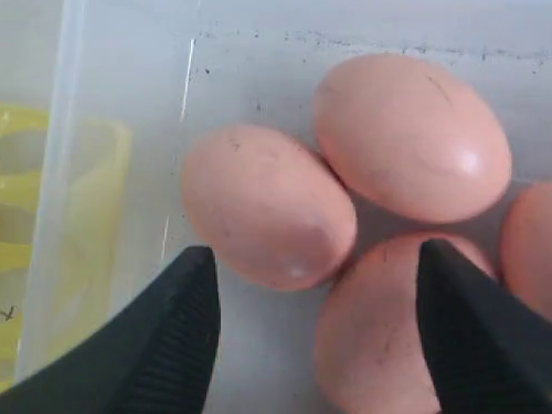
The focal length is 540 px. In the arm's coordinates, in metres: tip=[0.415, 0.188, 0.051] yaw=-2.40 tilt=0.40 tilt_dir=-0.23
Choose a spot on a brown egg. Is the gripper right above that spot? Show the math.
Brown egg: pixel (263, 200)
Spot straight below the gripper: (339, 250)
Offset right in the image ≈ -0.020 m
Offset up in the image ≈ 0.014 m
Image right, in the arm's axes = (cos(yaw), sin(yaw)) = (cos(-2.40), sin(-2.40)) = (-0.737, -0.675)
Image up, in the arm's axes = (-sin(yaw), cos(yaw)) = (0.675, -0.737)
Move = offset right × image right + offset up × image up = -0.020 × (-0.737, -0.675) + 0.014 × (0.675, -0.737) = (0.024, 0.003) m
Goal = tip + move = (0.415, 0.188) + (0.024, 0.003) = (0.439, 0.191) m
Length of the move = √(0.024² + 0.003²) = 0.024 m
Lined up (within 0.02 m)? 0.024 ≥ 0.02, so no
